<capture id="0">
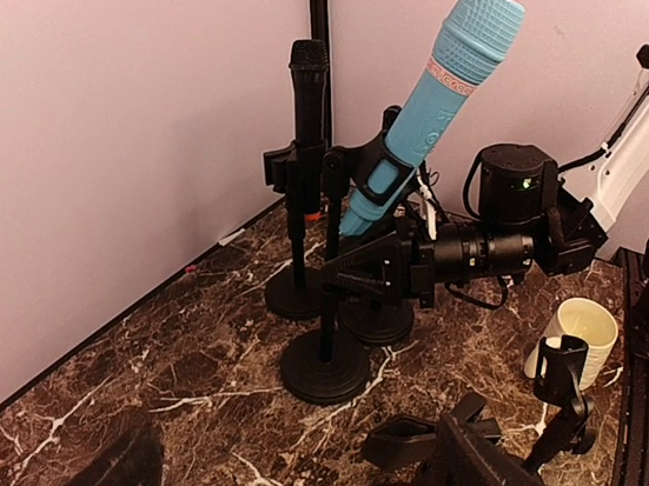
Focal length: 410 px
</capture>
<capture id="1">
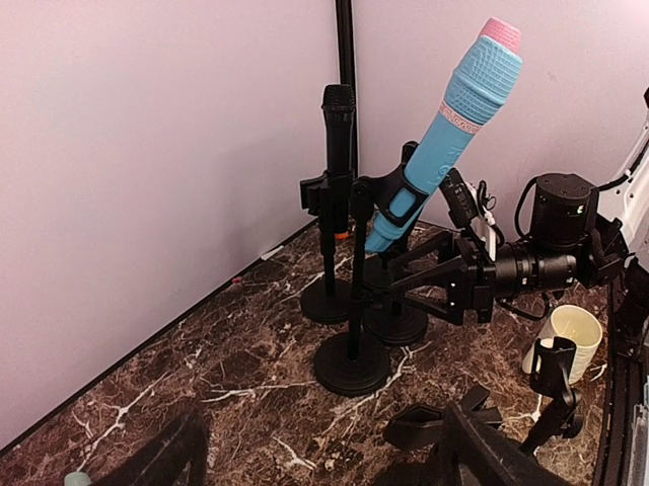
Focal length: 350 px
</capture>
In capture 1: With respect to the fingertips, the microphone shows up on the right side of the frame.
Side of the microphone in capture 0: right.
